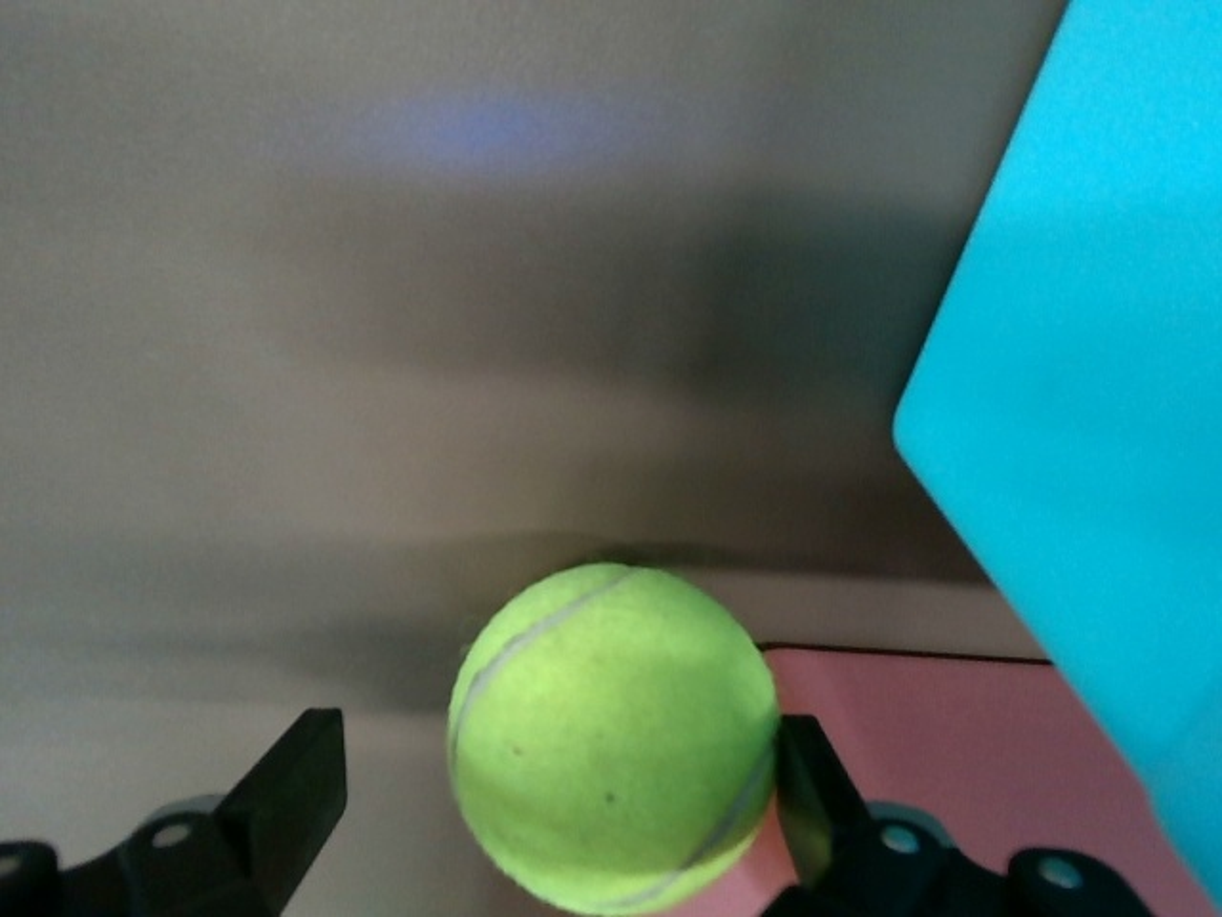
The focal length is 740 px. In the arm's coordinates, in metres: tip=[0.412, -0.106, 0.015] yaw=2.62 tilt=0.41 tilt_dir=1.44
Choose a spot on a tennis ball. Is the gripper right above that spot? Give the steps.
Tennis ball: at (613, 705)
Going straight down, the gripper lands at: (566, 730)
Offset right in the image ≈ 0.007 m
Offset up in the image ≈ 0.030 m
Image right, in the arm's axes = (cos(yaw), sin(yaw)) = (cos(2.62), sin(2.62)) = (-0.867, 0.498)
Image up, in the arm's axes = (-sin(yaw), cos(yaw)) = (-0.498, -0.867)
Move = offset right · image right + offset up · image up = 0.007 · (-0.867, 0.498) + 0.030 · (-0.498, -0.867) = (-0.021, -0.023) m
New position = tip + move = (0.412, -0.106) + (-0.021, -0.023) = (0.391, -0.129) m
Length of the move = √((-0.021)² + (-0.023)²) = 0.031 m
Lined up (within 0.02 m)? 0.031 ≥ 0.02, so no
